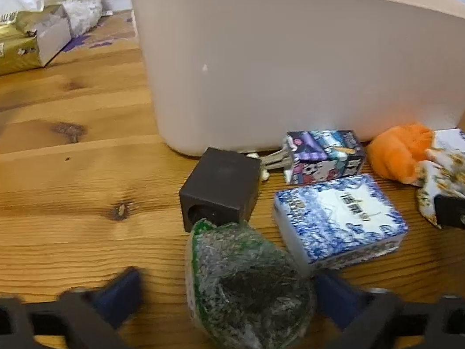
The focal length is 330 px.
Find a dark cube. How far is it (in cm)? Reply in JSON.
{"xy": [221, 191], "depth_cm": 16.0}
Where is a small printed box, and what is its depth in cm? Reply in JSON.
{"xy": [321, 154], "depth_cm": 19.3}
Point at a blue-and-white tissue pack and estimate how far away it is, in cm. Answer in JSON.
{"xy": [340, 222], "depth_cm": 15.9}
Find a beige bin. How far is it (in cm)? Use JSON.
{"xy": [257, 47], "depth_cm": 15.5}
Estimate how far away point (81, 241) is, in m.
0.17
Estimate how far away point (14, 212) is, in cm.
18.6
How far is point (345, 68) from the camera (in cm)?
17.2
